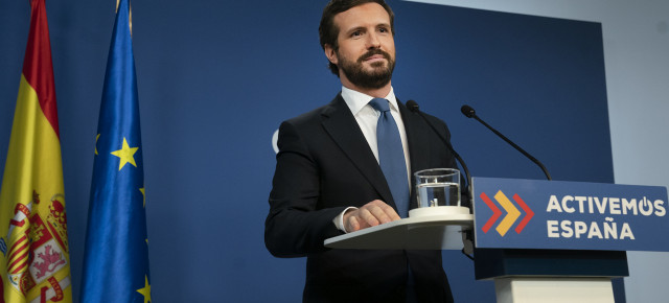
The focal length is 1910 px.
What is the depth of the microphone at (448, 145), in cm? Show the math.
Edge pixels: (407, 100), (472, 204)
Actual size across the line of sight: about 25.9 cm
Apparent size = sqrt((472 - 407)^2 + (204 - 100)^2) = 123 px
Depth = focal length * actual size / apparent size = 1910 * 25.9 / 123 = 402.2 cm
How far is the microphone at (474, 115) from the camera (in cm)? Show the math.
Edge pixels: (461, 106), (551, 176)
Actual size across the line of sight: about 24.3 cm
Apparent size = sqrt((551 - 461)^2 + (176 - 106)^2) = 114 px
Depth = focal length * actual size / apparent size = 1910 * 24.3 / 114 = 407.1 cm
